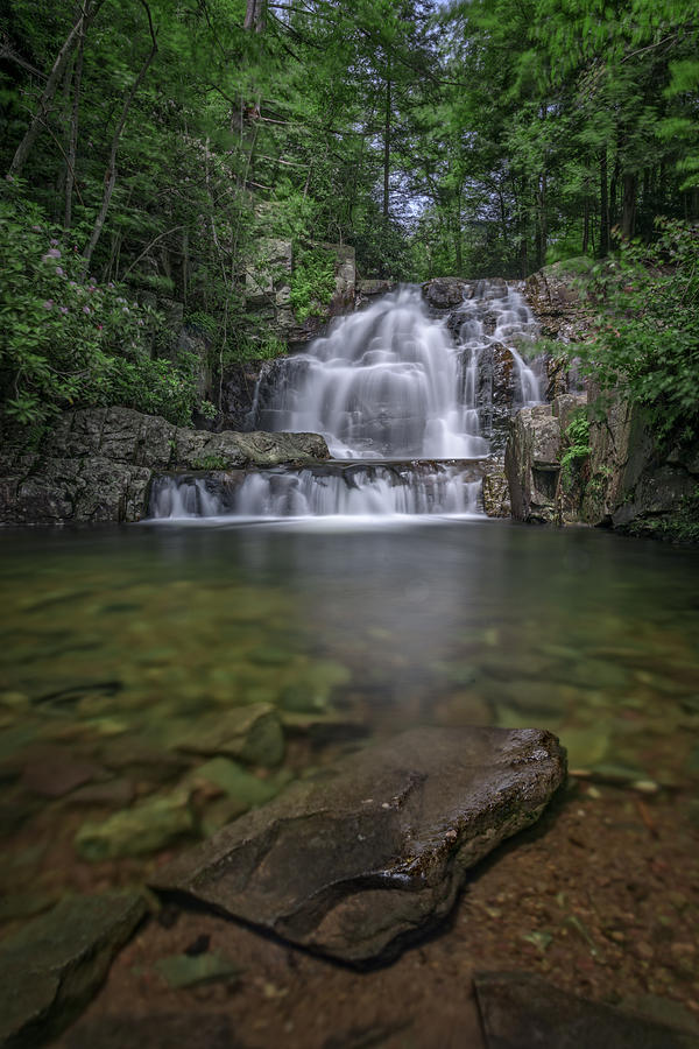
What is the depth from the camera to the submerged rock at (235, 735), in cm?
161.2
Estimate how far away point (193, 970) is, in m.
0.841
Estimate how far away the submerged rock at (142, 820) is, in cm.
118.4
